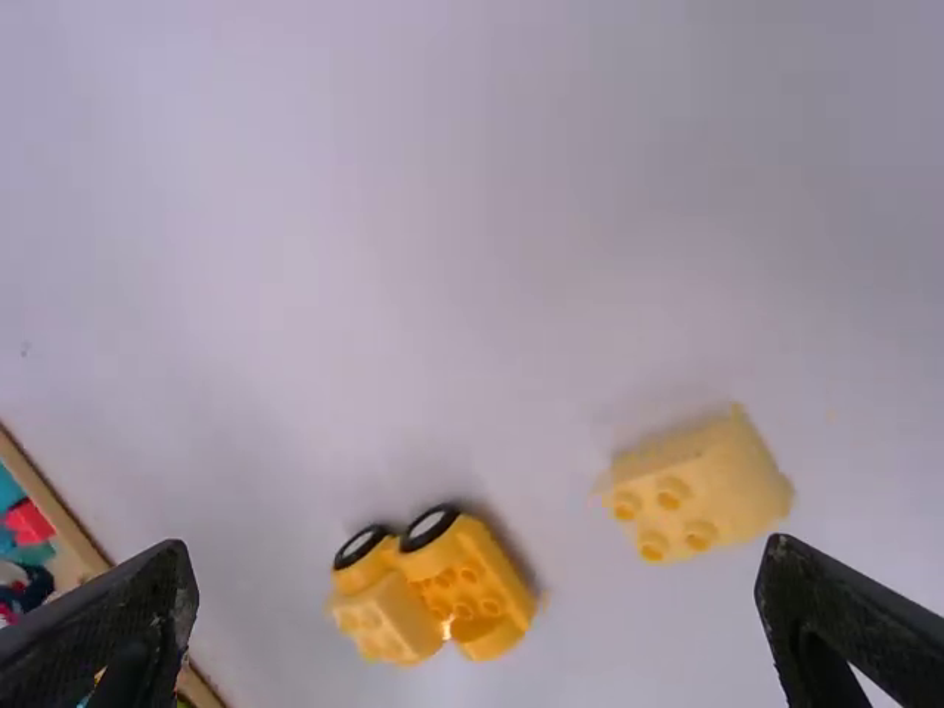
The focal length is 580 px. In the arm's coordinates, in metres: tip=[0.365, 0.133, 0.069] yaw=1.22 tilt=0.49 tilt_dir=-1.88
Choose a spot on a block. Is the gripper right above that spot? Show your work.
Block: at (699, 487)
Going straight down, the gripper lands at: (637, 335)
Gap right in the image ≈ 0.027 m
Gap up in the image ≈ -0.035 m
Image right, in the arm's axes = (cos(yaw), sin(yaw)) = (cos(1.22), sin(1.22)) = (0.344, 0.939)
Image up, in the arm's axes = (-sin(yaw), cos(yaw)) = (-0.939, 0.344)
Move = gap right · image right + gap up · image up = 0.027 · (0.344, 0.939) + (-0.035) · (-0.939, 0.344) = (0.042, 0.013) m
Goal = tip + move = (0.365, 0.133) + (0.042, 0.013) = (0.407, 0.146) m
Length of the move = √(0.042² + 0.013²) = 0.044 m
Lined up (within 0.02 m)? 0.044 ≥ 0.02, so no
